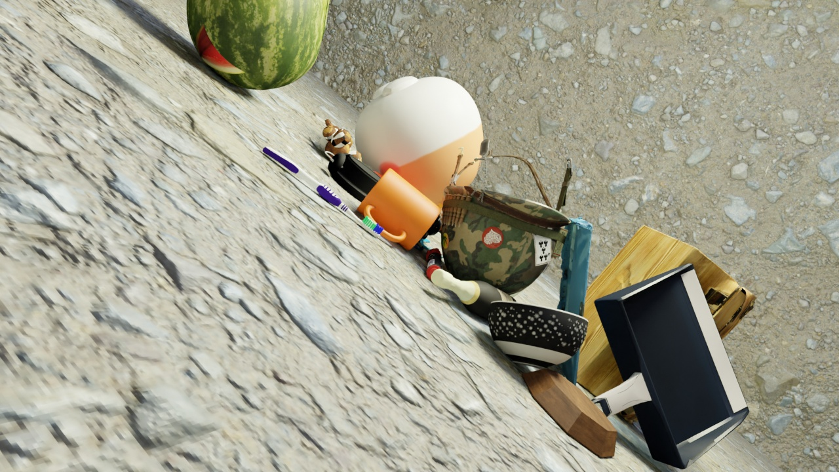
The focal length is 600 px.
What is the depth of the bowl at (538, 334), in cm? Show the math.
Edges: (488, 320), (585, 337)
True span ≈ 12.1 cm
Span in the image = √((585 - 488)² + (337 - 320)²) = 98 px
Distance = focal length × true span / span in the image = 600 × 12.1 / 98 = 74.1 cm
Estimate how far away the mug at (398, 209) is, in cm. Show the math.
Edges: (370, 190), (426, 234)
True span ≈ 10.1 cm
Span in the image = √((426 - 370)² + (234 - 190)²) = 71 px
Distance = focal length × true span / span in the image = 600 × 10.1 / 71 = 85.4 cm
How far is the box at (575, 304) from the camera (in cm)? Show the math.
Edges: (579, 218), (565, 377)
True span ≈ 23.7 cm
Span in the image = √((579 - 565)² + (377 - 218)²) = 160 px
Distance = focal length × true span / span in the image = 600 × 23.7 / 160 = 88.9 cm
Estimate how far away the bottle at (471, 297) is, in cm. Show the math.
Edges: (429, 275), (513, 301)
True span ≈ 11.7 cm
Span in the image = √((513 - 429)² + (301 - 275)²) = 88 px
Distance = focal length × true span / span in the image = 600 × 11.7 / 88 = 79.8 cm
